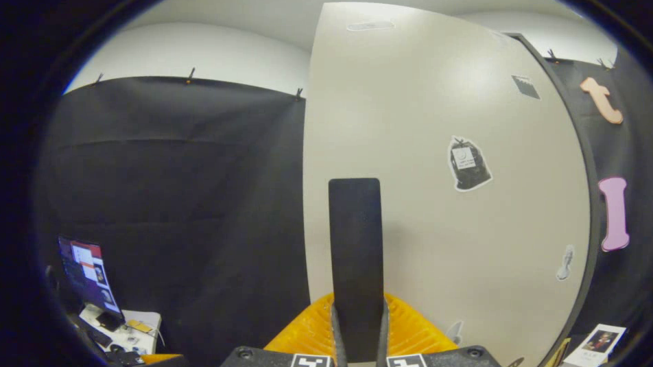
Operator: How far does point x=237, y=197 lie from the point of view of this shot? Roughly is fine. Use a full sentence.
Robot: The camera is separated from point x=237, y=197 by 683 mm.
Operator: Find which of point x=258, y=108 and point x=210, y=116 lies farther from the camera. Use a full sentence.
Robot: From the camera's viewpoint, the farther of point x=258, y=108 and point x=210, y=116 is point x=258, y=108.
Operator: From the camera's point of view, is point x=393, y=92 more than 72 mm away?
Robot: yes
